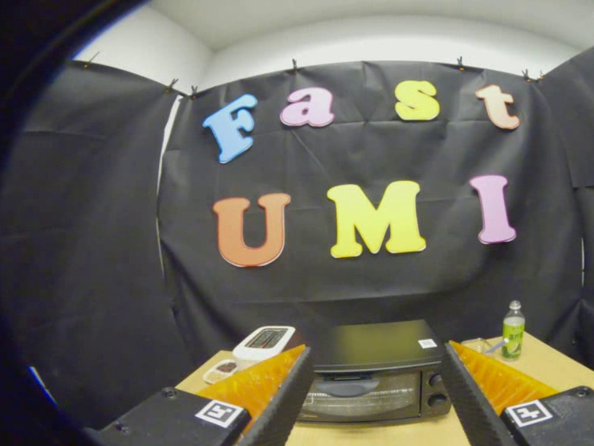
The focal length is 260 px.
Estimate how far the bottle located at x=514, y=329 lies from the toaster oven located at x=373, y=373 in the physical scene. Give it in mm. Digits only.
405
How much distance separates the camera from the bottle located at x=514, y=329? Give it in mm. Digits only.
412
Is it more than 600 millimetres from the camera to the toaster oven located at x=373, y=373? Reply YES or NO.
NO
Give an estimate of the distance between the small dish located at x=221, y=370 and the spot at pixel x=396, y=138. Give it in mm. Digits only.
1109
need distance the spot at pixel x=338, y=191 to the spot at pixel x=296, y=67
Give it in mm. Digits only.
841
